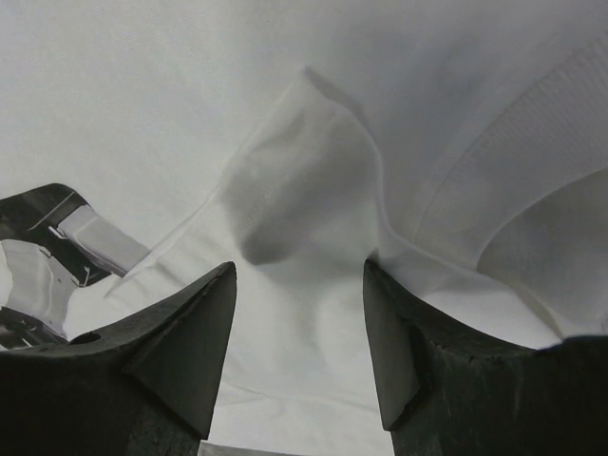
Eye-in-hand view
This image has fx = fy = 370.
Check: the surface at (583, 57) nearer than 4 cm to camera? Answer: no
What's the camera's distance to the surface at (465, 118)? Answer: I'd estimate 10.4 cm.
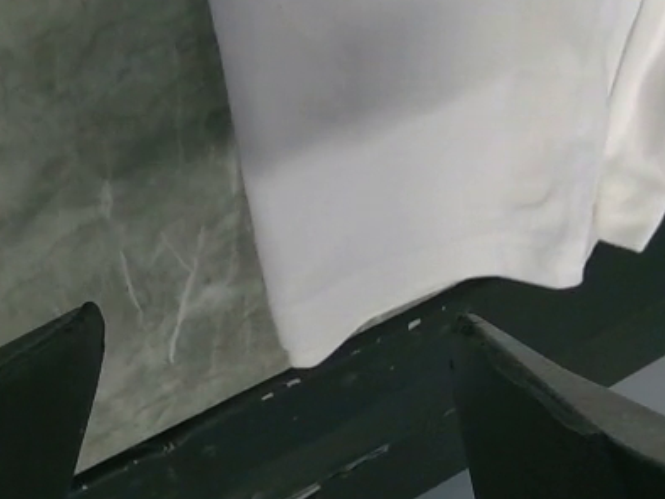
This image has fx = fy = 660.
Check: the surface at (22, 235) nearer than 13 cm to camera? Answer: no
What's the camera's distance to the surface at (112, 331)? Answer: I'd estimate 20.4 cm.
